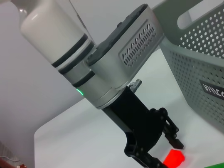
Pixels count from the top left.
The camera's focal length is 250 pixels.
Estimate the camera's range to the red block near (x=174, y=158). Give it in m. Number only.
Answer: 0.390
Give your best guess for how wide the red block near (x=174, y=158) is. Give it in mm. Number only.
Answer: 33
